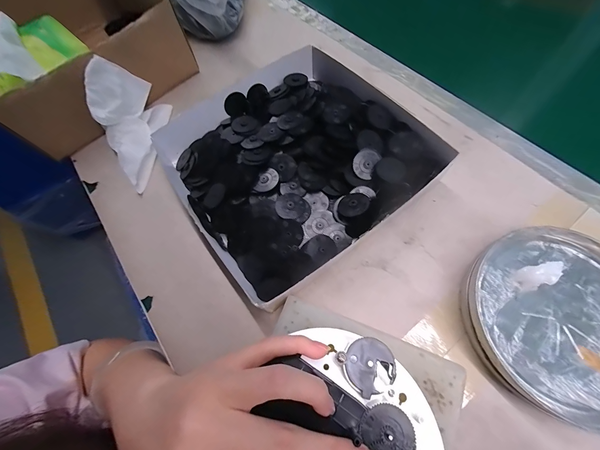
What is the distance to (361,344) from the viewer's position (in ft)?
0.524

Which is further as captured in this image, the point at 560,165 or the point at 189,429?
the point at 560,165

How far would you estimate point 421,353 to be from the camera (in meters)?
0.169

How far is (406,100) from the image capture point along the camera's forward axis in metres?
0.281

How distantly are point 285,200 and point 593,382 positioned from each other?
25.2cm

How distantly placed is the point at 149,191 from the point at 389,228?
250 millimetres

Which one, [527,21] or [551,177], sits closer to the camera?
[551,177]

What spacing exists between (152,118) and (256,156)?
0.158 meters

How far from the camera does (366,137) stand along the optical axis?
0.797ft

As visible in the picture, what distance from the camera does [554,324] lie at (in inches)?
7.33

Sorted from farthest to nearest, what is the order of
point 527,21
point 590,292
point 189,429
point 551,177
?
point 527,21 > point 551,177 > point 590,292 > point 189,429

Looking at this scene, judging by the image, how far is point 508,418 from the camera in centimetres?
17.7

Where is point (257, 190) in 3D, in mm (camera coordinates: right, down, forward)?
(-39, -32, 242)

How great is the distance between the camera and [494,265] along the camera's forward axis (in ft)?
0.663

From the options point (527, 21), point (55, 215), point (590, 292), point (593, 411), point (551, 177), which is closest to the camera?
point (593, 411)

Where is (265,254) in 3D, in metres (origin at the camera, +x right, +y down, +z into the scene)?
(-0.029, 0.025, 0.220)

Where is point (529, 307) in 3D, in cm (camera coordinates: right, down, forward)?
(16.8, 6.1, 19.1)

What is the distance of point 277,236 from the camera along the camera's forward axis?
22.5 cm

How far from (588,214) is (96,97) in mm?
464

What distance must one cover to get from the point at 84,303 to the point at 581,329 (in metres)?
2.066

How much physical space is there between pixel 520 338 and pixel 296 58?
1.071 feet

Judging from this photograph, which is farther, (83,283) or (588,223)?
(83,283)

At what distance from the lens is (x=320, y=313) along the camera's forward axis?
0.615 ft
